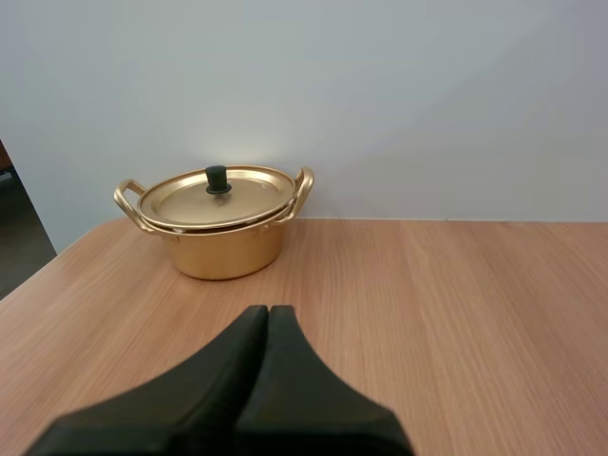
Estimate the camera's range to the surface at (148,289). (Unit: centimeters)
It's 38.1cm away.
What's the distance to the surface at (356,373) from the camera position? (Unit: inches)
Maybe 11.0in.
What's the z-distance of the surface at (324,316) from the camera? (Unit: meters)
The camera is 0.335m from the surface at (324,316).
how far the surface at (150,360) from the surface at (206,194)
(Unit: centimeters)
It's about 18.5cm.
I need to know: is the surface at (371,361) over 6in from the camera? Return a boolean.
true
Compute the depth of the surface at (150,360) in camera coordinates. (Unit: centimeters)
That's 29.6cm.
